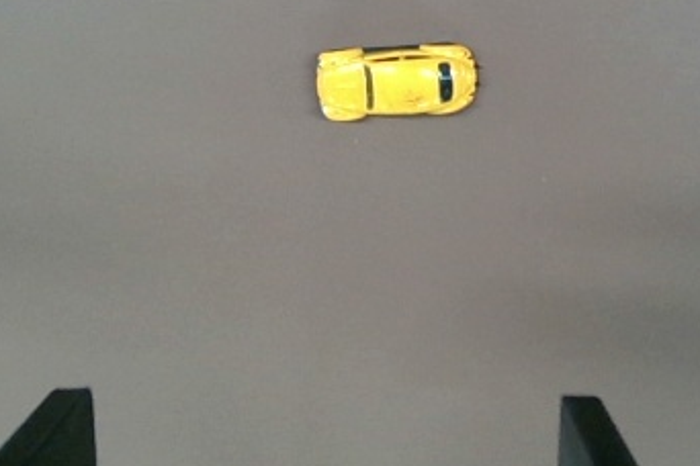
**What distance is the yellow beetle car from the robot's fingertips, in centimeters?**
36.0cm.

